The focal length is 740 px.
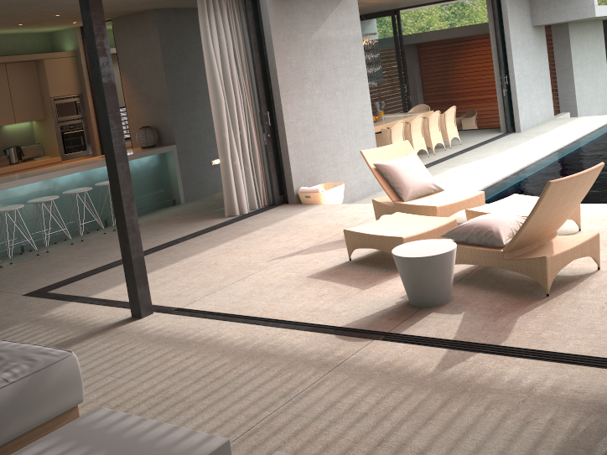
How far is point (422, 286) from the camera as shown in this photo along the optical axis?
17.4 feet

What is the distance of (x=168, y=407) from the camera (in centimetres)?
437

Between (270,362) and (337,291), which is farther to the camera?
(337,291)

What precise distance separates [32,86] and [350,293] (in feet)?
26.3

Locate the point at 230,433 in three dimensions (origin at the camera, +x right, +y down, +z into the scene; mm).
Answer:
(-369, 1038, 3951)

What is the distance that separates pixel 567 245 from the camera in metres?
5.44

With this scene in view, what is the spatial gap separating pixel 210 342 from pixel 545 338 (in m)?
2.24

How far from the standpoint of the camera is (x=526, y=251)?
558 cm

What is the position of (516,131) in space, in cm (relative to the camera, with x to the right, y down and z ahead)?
(481, -216, 1646)

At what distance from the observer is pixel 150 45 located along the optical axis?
11.0m

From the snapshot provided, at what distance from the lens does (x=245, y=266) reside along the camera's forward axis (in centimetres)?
723

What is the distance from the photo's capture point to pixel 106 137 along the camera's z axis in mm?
5791

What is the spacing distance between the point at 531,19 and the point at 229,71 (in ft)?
33.5

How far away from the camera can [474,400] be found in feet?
12.7

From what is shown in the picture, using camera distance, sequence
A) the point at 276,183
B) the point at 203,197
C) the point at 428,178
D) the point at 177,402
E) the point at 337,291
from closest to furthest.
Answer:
the point at 177,402 → the point at 337,291 → the point at 428,178 → the point at 276,183 → the point at 203,197

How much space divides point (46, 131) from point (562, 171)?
27.0ft

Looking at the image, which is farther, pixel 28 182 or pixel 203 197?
pixel 203 197

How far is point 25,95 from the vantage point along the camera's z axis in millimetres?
11736

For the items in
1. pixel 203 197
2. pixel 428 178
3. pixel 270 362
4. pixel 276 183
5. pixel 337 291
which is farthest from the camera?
pixel 203 197

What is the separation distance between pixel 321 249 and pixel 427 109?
10.3 metres

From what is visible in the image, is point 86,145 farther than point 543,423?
Yes

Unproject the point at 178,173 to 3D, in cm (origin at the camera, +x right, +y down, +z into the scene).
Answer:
(-188, -83, 1129)

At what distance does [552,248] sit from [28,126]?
31.0 ft
